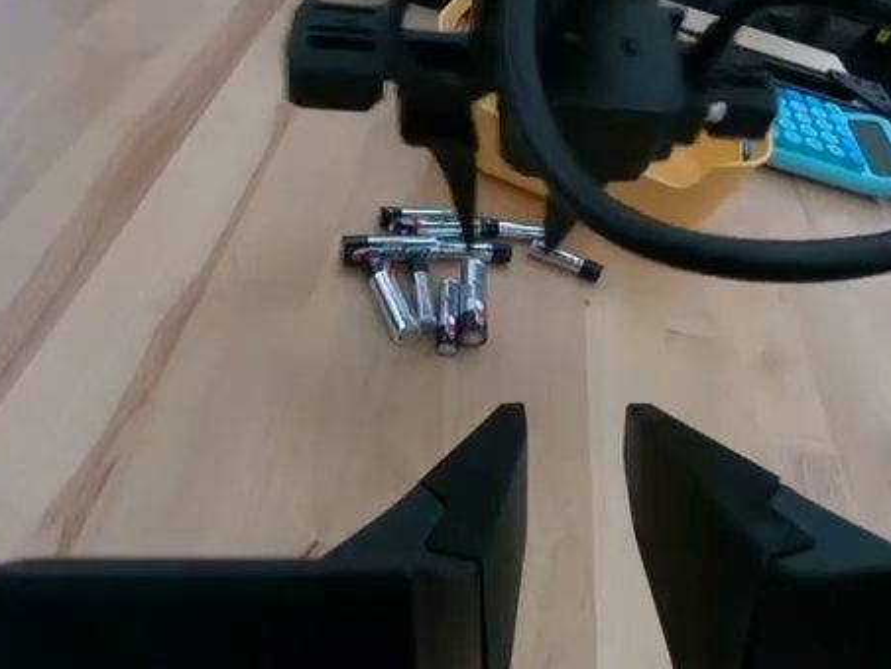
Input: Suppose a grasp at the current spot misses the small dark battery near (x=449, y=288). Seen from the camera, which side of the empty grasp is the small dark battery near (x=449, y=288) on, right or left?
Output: Left
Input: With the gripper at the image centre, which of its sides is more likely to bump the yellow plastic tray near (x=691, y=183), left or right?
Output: Right
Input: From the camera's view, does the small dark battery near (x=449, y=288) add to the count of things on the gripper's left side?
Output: Yes
